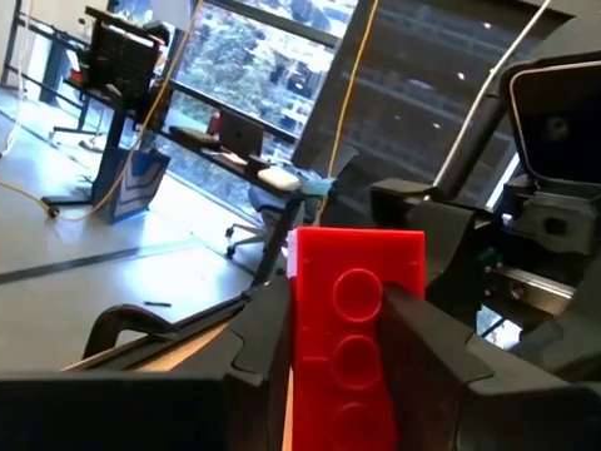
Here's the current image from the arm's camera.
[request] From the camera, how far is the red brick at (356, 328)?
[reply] About 9.6 centimetres from the camera.
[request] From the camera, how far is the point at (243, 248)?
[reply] About 306.1 centimetres from the camera.
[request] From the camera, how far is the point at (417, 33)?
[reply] About 288.4 centimetres from the camera.
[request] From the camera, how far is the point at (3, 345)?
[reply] About 141.8 centimetres from the camera.
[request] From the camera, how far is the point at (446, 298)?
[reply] About 15.2 centimetres from the camera.
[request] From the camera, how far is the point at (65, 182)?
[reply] About 289.5 centimetres from the camera.
